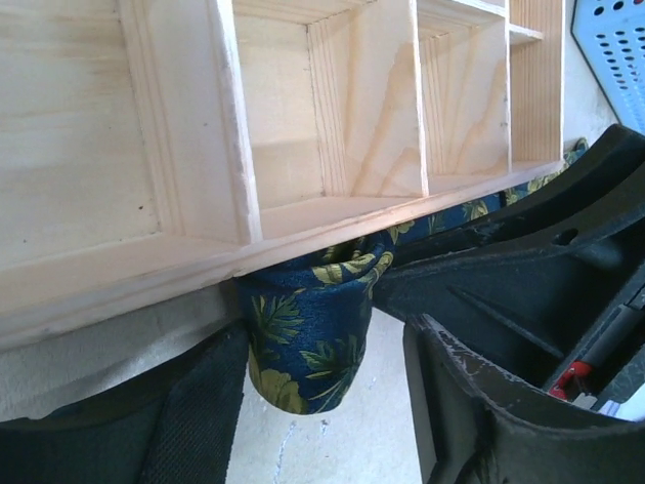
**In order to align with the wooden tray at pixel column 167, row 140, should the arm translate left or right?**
Left

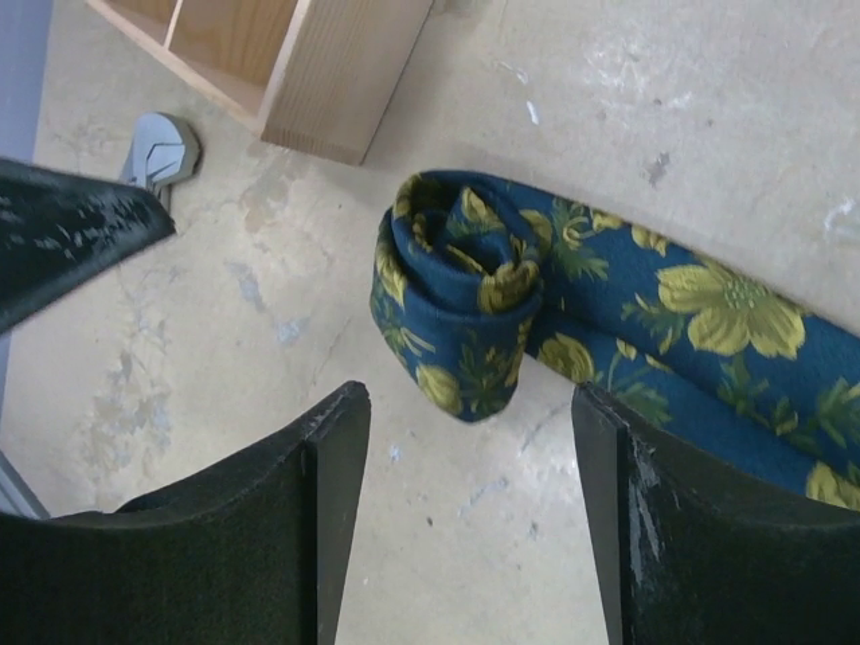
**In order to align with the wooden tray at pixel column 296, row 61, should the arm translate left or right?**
Left

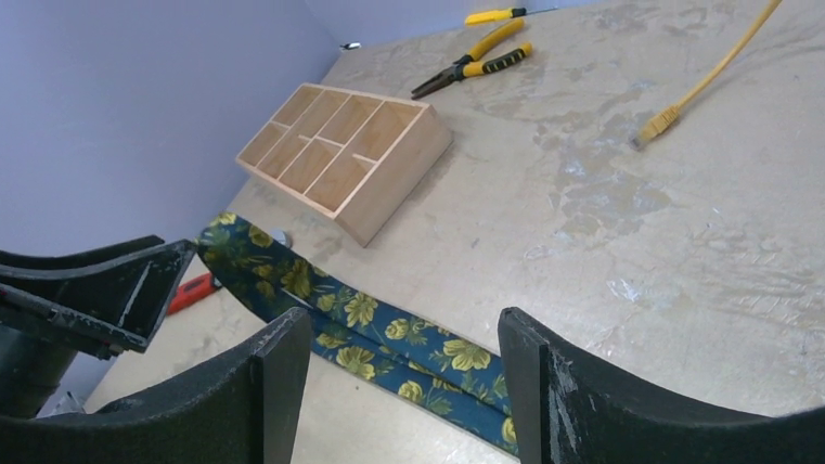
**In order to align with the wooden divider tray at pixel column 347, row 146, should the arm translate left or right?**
Left

